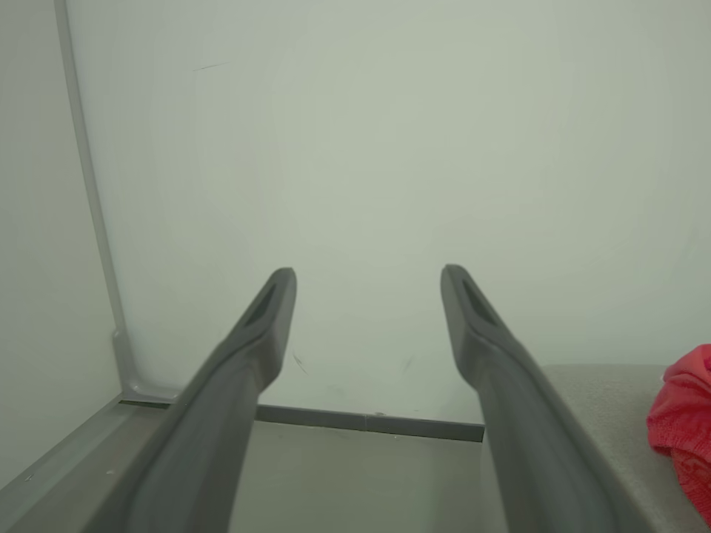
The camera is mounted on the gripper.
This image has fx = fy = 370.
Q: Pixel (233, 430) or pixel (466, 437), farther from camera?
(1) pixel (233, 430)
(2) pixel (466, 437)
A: (2)
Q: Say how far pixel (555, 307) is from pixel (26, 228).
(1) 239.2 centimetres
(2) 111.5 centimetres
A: (2)
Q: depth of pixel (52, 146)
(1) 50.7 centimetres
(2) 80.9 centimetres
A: (2)
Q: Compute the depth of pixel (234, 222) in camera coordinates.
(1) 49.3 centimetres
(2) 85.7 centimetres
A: (2)
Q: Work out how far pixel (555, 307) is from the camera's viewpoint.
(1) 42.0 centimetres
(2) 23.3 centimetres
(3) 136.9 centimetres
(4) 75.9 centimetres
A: (4)
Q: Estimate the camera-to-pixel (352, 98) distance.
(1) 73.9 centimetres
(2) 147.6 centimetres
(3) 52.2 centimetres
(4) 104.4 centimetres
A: (1)
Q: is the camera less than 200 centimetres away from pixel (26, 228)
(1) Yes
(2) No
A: (1)
